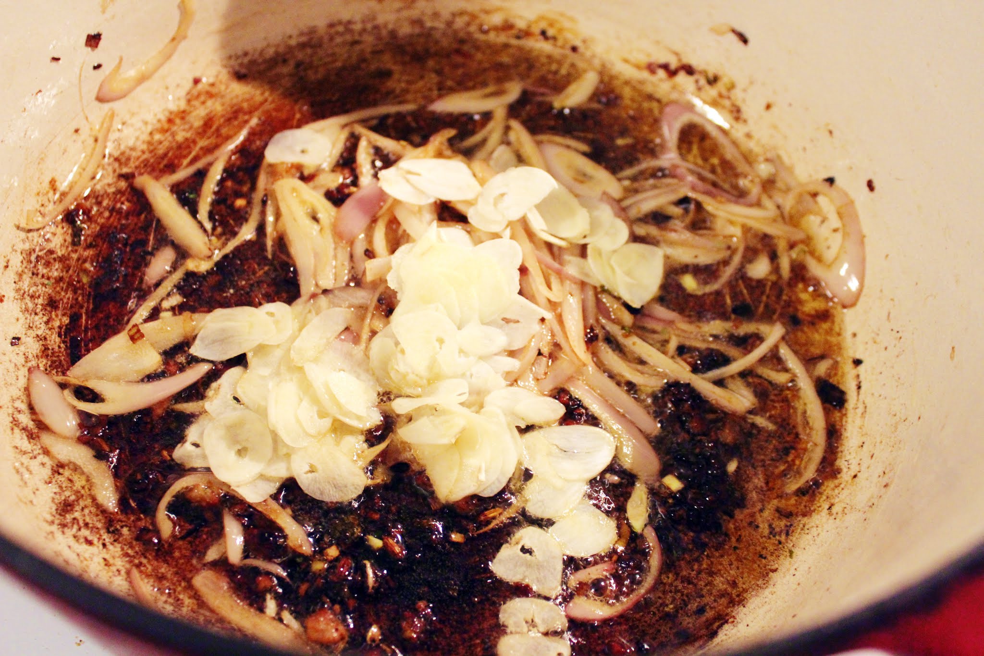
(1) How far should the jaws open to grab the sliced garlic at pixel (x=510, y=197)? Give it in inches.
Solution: It measures about 0.5 in.
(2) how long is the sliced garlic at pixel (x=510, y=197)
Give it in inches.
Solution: 1.0 in.
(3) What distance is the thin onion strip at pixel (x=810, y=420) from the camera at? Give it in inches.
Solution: I'd estimate 9.8 in.
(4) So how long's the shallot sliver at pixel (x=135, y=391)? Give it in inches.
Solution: It's about 1.5 in long.
